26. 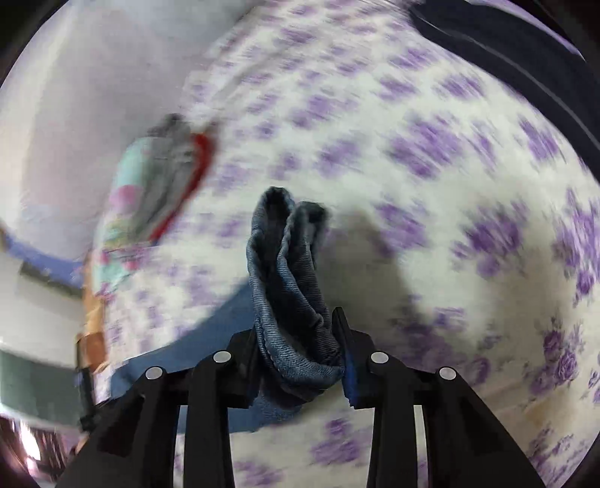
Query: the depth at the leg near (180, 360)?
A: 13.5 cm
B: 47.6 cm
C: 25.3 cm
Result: C
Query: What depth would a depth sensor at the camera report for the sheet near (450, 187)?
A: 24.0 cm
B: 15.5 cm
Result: B
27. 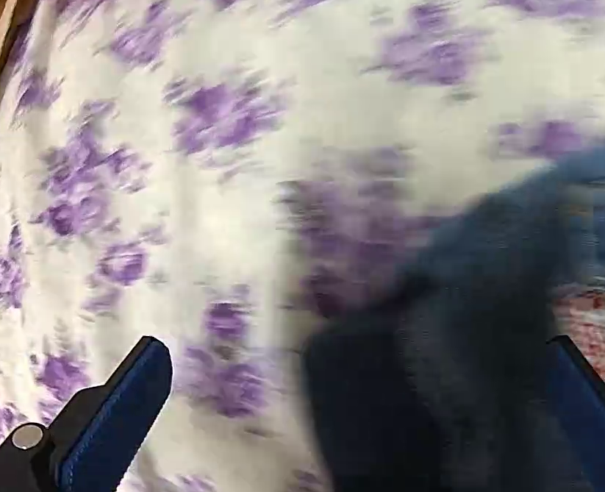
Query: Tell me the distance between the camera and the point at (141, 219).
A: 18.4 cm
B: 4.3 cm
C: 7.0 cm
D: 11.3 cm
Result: A
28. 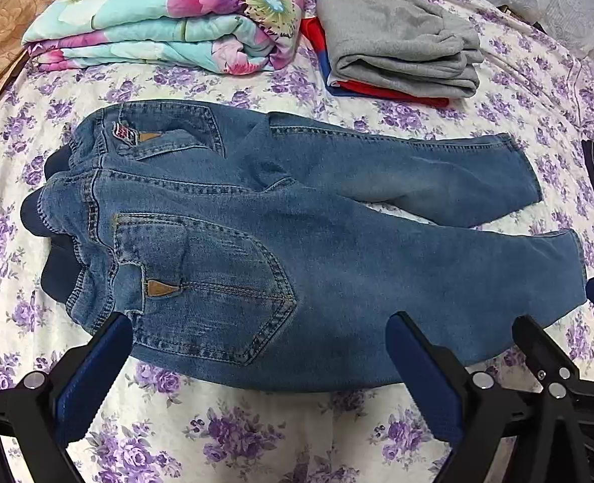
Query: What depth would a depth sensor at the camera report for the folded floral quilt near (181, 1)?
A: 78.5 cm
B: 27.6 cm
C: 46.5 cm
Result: B
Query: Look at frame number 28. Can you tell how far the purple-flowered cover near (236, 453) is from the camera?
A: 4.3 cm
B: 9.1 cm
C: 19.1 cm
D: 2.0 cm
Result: C
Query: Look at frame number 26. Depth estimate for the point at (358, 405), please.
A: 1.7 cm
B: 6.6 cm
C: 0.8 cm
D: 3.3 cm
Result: B
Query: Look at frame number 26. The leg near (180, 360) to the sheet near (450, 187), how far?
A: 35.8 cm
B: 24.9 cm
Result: A
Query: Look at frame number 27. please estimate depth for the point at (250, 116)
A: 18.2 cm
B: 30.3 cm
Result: A
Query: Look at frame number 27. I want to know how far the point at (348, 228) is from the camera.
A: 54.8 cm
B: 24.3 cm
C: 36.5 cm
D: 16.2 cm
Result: D
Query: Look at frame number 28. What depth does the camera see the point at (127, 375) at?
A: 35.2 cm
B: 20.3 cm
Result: B
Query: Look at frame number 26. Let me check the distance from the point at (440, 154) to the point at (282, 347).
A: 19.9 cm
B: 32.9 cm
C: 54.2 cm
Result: A
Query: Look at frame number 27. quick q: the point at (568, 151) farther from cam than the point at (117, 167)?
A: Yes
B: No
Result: B
